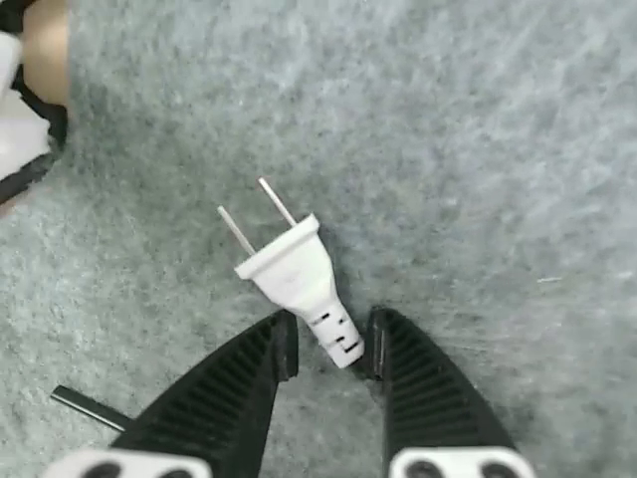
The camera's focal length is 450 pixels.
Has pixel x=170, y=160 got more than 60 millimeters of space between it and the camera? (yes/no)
Yes.
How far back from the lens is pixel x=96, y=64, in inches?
5.7 inches.
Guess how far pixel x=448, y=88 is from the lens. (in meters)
0.109 meters.
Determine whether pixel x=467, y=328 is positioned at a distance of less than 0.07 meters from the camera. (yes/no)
No.
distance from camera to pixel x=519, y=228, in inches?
4.3 inches.
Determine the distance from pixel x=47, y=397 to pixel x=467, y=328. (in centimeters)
16.5 centimeters.
